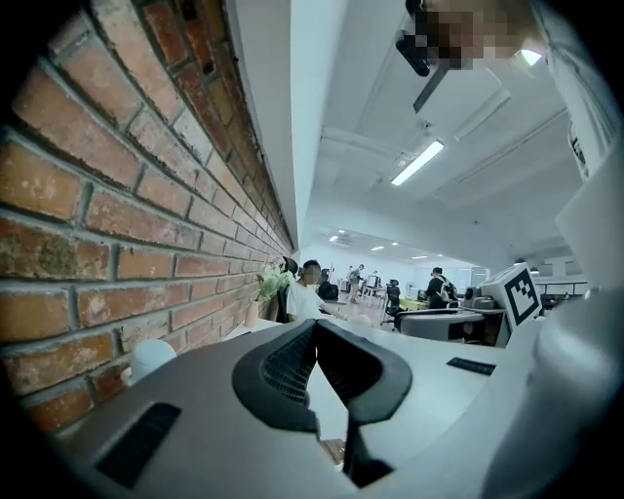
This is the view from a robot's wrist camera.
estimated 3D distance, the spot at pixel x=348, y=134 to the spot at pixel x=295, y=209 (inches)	58.3
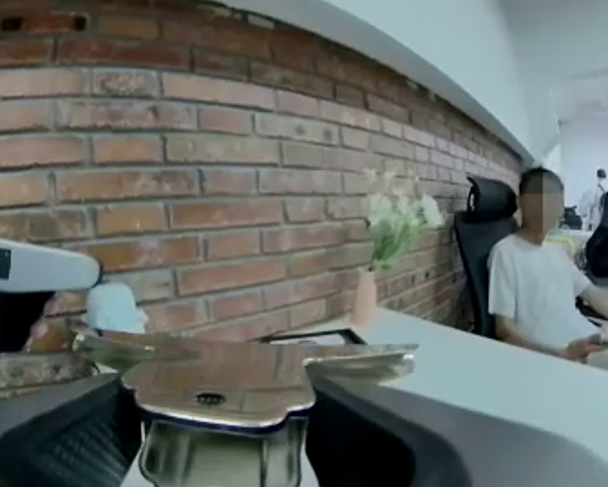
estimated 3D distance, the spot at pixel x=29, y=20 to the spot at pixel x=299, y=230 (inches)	25.4
